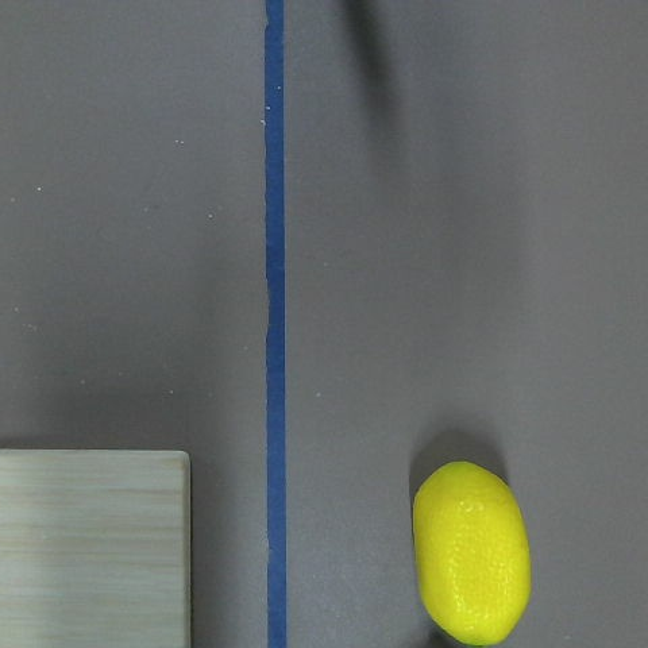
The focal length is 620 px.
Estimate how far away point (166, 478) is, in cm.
31.6
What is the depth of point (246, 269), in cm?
32.8
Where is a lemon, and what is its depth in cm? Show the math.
Pixel: (471, 552)
Edges: (415, 560), (530, 547)
Size in pixels = √((530 − 415)² + (560 − 547)²) = 116 px
Physical size ≈ 5.3 cm
Distance = focal length × physical size ÷ size in pixels = 620 × 5.3 ÷ 116 = 28.3 cm
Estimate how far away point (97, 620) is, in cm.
31.4
